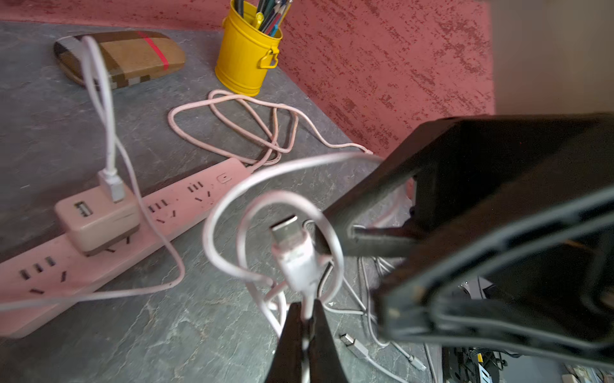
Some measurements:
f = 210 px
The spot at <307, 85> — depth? 0.655 metres
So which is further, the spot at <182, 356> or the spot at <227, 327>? the spot at <227, 327>
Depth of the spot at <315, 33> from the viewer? 0.583 metres
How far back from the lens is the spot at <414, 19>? 0.475 metres
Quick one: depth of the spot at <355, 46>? 0.551 metres
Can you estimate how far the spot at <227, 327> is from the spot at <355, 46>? 0.615 metres
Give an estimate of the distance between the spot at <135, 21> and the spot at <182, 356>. 0.512 metres
